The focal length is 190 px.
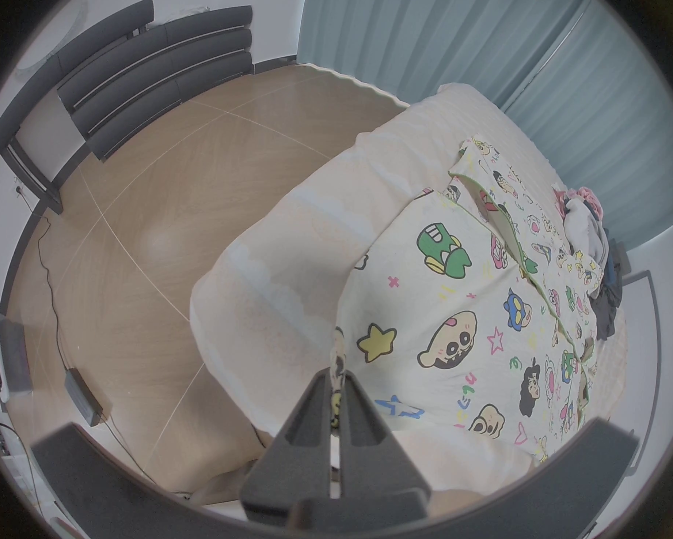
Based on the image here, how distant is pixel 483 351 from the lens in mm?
110

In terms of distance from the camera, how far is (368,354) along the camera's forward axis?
0.305 ft

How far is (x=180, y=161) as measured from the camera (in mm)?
601

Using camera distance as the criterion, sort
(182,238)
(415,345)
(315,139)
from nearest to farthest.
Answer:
(415,345) → (182,238) → (315,139)

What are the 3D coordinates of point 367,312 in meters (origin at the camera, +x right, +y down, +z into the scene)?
(0.017, 0.023, 0.101)

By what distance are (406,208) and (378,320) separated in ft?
0.296

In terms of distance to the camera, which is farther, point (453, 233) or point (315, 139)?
point (315, 139)

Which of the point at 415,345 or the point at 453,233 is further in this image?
the point at 453,233

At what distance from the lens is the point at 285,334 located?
10.7 centimetres

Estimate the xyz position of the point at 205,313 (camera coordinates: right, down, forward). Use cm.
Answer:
(-9.6, 3.2, 12.0)

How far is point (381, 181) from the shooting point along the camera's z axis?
6.51 inches

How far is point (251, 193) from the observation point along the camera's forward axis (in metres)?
0.613

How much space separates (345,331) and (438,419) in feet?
0.274

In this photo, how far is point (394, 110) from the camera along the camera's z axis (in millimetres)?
1058

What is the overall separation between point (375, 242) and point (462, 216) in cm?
9.1

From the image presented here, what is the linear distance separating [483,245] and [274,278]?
0.562 feet

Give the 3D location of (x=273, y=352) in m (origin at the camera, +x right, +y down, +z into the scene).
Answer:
(-0.037, 0.050, 0.105)

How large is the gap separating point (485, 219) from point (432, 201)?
86 mm

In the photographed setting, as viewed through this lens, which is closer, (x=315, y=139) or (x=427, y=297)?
(x=427, y=297)

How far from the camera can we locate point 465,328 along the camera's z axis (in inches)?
4.36

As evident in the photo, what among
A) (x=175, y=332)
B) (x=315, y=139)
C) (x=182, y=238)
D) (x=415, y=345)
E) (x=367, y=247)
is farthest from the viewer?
(x=315, y=139)

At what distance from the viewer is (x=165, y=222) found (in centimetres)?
51.5
